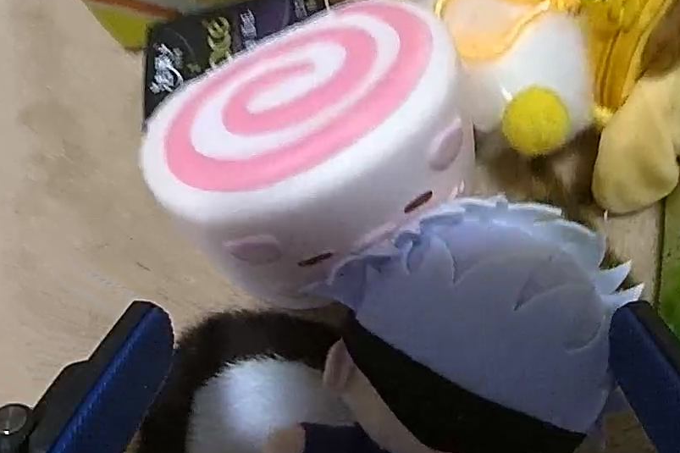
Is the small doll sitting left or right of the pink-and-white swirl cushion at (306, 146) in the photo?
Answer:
right
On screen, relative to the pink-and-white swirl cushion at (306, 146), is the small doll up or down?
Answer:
down
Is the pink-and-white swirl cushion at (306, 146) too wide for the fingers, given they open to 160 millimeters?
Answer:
No
